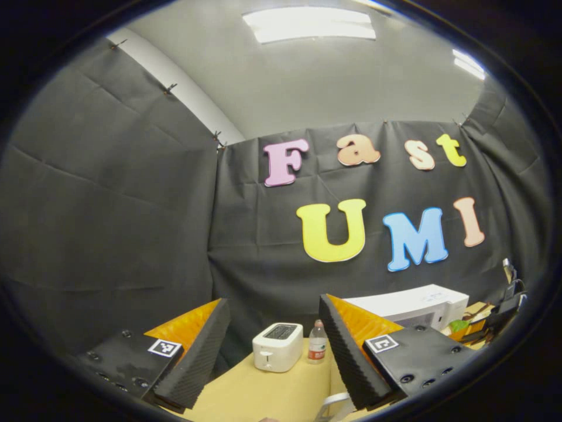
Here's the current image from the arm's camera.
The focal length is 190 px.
deeper of the spot at pixel <176, 132> and the microwave near <412, 305>:
The spot at pixel <176, 132>.
the spot at pixel <212, 119> z-depth:
2049 mm.
the white toaster near <277, 347> range from camera:
439 mm.
